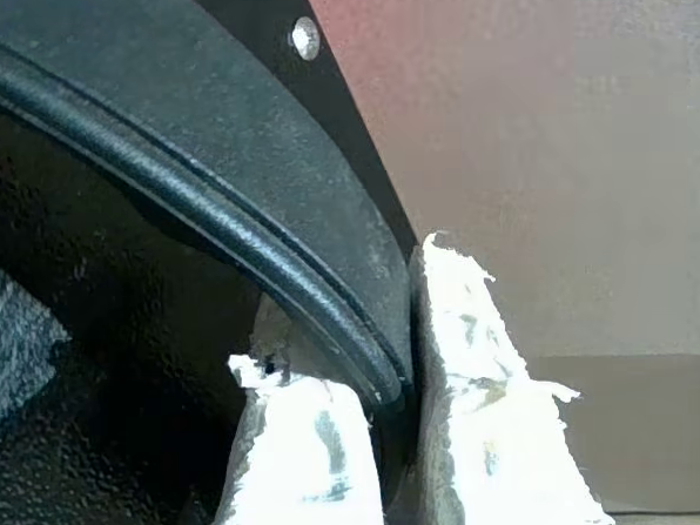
How much distance separates the camera from the spot at (618, 49) (centimeters)?
Answer: 35.7 cm
The spot at (637, 335) closer than the spot at (367, 64)?
Answer: no
Give me the range from the camera to the spot at (410, 83). [centimeters]
Answer: 40.5 cm
depth from camera for the spot at (624, 196)
[centimeters]
Answer: 40.8 cm
Could you estimate how far the spot at (518, 155) is from the camera (centimeters)?
Answer: 41.2 cm
Need depth of the spot at (524, 27) from the camera. [centimeters]
Answer: 36.3 cm
Calculate the distance from the spot at (410, 83) to the spot at (367, 64). [centimeters]
Answer: 2.5 cm
Estimate the real-world distance between the spot at (624, 196) and the spot at (524, 27). [centimeters]
Answer: 10.7 cm
